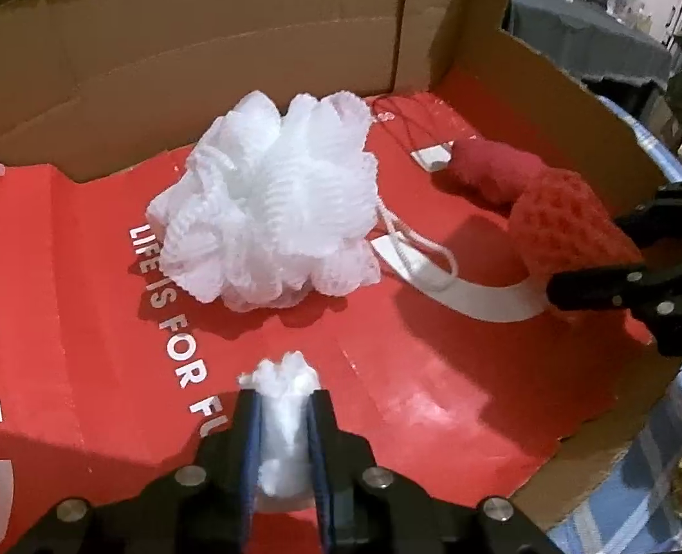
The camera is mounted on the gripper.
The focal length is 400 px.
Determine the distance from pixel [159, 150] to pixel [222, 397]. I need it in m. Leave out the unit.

0.163

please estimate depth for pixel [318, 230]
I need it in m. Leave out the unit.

0.137

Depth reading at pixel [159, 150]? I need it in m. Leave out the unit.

0.222

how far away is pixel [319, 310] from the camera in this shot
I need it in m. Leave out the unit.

0.174

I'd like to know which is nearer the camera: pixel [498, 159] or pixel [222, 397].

pixel [222, 397]

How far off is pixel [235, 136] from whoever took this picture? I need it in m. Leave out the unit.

0.135

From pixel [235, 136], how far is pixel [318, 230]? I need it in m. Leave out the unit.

0.047

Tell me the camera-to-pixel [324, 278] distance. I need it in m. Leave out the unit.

0.147

